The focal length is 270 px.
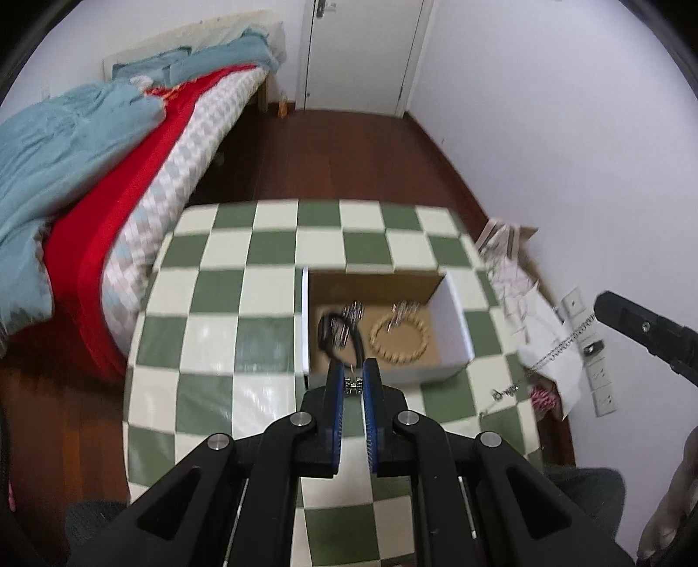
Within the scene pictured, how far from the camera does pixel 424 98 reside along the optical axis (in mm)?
1581

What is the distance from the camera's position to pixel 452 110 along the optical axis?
1.280 m

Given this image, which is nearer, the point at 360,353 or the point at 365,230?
the point at 360,353

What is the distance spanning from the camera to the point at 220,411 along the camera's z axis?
0.262 metres

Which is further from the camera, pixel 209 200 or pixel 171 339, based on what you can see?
pixel 209 200

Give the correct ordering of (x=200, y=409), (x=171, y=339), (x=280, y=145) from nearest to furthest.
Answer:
(x=200, y=409) → (x=171, y=339) → (x=280, y=145)

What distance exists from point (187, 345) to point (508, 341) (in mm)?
466

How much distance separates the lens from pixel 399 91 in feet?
5.741

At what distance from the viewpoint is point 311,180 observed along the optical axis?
4.064ft

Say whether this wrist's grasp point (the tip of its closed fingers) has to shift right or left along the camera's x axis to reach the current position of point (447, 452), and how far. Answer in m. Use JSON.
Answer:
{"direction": "right", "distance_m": 0.025}

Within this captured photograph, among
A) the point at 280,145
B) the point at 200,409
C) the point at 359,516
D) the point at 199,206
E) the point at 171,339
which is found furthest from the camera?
the point at 280,145

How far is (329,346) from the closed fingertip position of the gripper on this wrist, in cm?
19.4

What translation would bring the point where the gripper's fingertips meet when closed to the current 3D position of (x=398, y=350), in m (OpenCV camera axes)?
(0.061, 0.036, 0.205)

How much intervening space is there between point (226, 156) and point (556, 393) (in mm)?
1855

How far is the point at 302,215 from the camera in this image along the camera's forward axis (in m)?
0.446

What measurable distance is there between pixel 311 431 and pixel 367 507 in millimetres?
251

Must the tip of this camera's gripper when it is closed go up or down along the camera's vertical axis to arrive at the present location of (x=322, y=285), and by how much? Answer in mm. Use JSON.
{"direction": "up", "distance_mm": 47}

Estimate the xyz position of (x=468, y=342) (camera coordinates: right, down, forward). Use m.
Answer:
(0.130, 0.052, 0.275)

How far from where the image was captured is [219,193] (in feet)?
3.638

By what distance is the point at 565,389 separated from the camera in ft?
1.737

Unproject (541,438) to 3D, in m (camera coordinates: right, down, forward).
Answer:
(0.667, 0.501, 0.664)

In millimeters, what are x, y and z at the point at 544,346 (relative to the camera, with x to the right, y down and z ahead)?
(556, 149, 616)

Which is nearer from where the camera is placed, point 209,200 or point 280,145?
point 209,200

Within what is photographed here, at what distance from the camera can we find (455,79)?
3.774ft

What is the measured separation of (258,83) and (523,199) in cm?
149.3

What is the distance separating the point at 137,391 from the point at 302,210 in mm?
393

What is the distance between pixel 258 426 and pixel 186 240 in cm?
32.3
